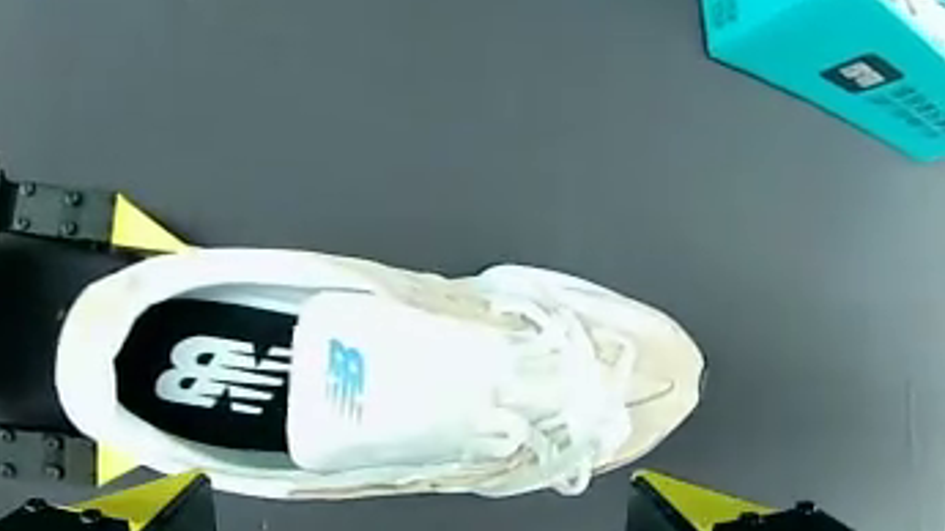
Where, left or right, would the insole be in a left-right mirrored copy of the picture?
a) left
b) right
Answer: b)
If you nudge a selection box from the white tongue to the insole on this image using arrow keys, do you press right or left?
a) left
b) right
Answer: a)
